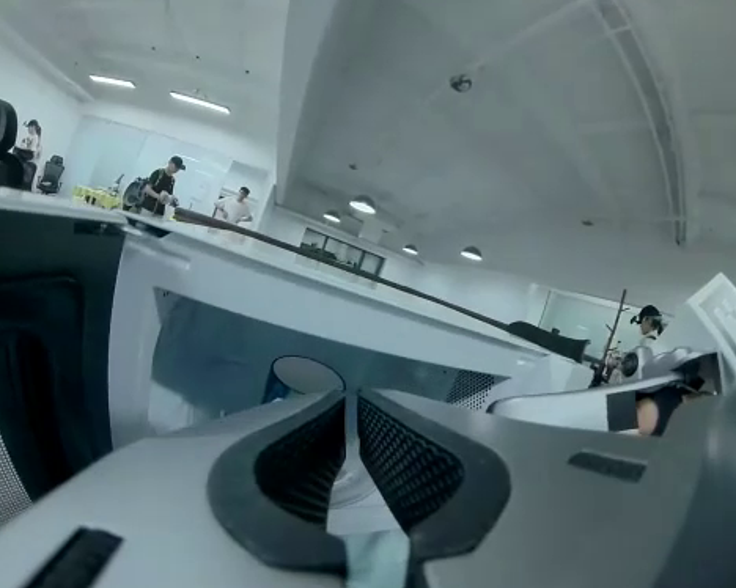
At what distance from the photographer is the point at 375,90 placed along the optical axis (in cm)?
228.3

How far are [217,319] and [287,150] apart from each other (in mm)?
2783

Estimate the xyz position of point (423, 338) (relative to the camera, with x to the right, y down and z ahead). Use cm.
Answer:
(3.7, 3.0, 15.7)

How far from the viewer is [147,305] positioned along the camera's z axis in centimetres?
9.5

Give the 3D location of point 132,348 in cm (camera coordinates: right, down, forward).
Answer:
(-12.7, 3.3, 9.3)

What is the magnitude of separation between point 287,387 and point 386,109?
3.437 meters

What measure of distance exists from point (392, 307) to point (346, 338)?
33mm

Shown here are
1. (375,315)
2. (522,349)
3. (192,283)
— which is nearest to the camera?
(192,283)

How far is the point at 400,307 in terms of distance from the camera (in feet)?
0.467

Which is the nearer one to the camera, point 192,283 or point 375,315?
point 192,283

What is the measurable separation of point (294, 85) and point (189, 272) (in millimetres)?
1872

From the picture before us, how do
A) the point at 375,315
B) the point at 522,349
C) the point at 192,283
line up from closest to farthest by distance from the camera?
the point at 192,283
the point at 375,315
the point at 522,349

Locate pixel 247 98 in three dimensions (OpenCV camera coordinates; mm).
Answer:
(-1940, -3227, 2849)

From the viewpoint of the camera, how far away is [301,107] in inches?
59.13

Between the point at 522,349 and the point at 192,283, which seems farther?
the point at 522,349

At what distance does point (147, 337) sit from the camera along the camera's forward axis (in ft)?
0.330

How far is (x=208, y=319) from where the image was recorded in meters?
0.290

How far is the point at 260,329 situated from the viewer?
34.6cm

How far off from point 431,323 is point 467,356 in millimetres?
49

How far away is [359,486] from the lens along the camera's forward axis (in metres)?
0.207

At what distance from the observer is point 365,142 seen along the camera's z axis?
332.1cm

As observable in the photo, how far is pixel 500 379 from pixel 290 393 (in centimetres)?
19.2
